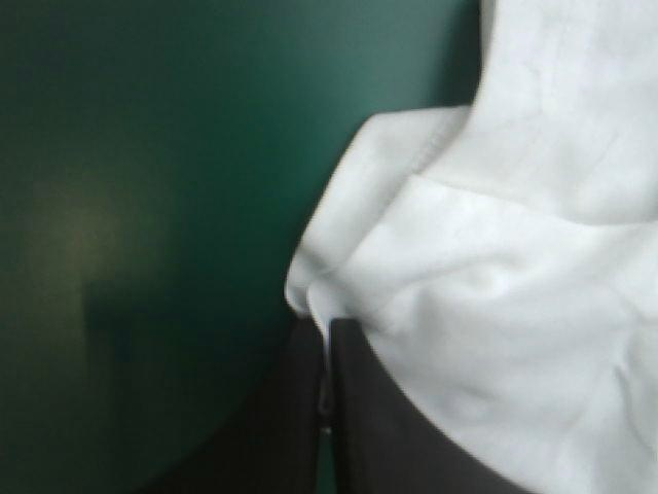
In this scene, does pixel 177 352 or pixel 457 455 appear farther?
pixel 177 352

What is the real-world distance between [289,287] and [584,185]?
0.237 ft

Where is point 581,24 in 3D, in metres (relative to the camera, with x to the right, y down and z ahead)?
(0.054, -0.042, 0.108)

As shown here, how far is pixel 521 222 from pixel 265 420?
0.07 meters

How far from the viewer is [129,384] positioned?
12.7cm

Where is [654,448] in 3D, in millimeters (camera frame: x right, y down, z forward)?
(80, 55, 125)

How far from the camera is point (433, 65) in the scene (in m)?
0.12

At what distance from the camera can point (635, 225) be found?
119 mm

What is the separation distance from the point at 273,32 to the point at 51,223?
6.7 cm

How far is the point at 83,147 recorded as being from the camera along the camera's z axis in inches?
4.56

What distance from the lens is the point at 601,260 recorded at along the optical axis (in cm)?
11.8

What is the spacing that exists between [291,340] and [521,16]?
81mm

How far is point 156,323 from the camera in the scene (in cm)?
12.4

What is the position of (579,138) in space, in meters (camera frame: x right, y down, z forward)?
(0.057, -0.019, 0.114)

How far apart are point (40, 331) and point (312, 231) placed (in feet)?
0.23

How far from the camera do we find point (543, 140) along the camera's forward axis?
0.11 m

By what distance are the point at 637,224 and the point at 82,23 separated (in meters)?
0.13

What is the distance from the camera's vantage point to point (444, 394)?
12.3 centimetres

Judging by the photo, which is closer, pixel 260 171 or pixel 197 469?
pixel 197 469

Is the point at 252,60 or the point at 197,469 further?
the point at 252,60

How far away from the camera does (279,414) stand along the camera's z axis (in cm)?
7.8
